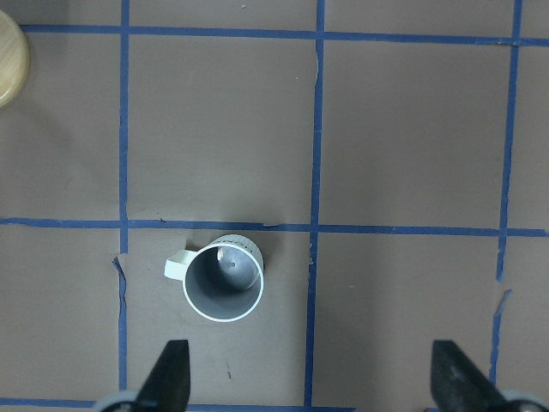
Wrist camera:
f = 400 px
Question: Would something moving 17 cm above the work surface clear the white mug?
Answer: Yes.

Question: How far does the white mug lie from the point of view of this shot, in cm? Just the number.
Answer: 50.1

